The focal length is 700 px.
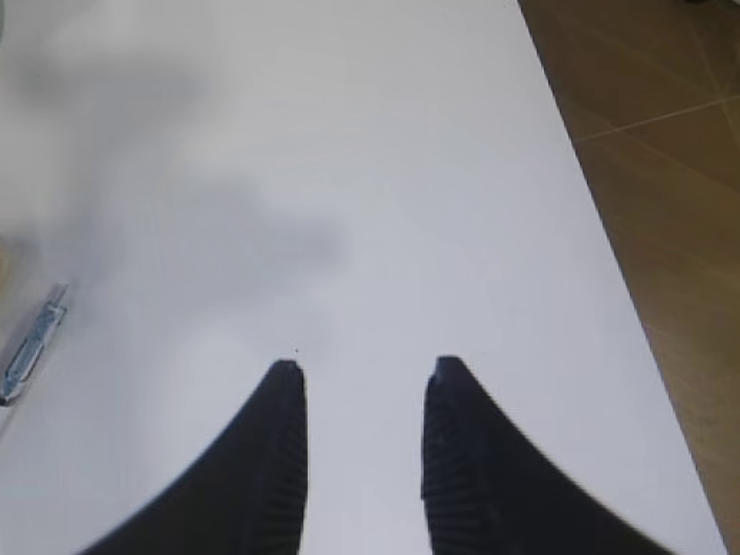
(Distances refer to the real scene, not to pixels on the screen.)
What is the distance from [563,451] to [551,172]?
0.518 ft

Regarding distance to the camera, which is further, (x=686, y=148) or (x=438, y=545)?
(x=686, y=148)

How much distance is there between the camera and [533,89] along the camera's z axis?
16.62 inches

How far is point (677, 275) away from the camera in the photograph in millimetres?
1189

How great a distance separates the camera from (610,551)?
0.224ft

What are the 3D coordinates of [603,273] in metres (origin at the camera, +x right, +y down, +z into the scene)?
(0.134, -0.002, 0.406)

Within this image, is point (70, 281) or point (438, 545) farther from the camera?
point (70, 281)

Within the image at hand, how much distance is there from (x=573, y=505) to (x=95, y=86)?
1.254 ft

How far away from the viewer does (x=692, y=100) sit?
1.24 m

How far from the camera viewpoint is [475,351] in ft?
1.28

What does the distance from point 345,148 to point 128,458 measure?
0.20m

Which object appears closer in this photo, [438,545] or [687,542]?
[438,545]

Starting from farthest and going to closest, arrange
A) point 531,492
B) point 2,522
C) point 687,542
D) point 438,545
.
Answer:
point 687,542 > point 2,522 > point 438,545 > point 531,492

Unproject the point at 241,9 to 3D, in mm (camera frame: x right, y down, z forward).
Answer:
(-76, -159, 407)

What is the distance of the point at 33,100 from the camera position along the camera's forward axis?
1.261 ft

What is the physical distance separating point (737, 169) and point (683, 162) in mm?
99

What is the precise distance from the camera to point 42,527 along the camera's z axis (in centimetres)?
35.2

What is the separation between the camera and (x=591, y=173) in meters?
1.20

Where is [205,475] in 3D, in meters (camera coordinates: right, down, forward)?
(-0.019, 0.023, 0.083)

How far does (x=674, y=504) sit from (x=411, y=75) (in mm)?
280

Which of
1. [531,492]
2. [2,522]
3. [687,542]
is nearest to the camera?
[531,492]

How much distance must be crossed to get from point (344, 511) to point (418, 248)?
144 millimetres

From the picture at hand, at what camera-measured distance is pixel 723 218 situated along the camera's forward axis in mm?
1213
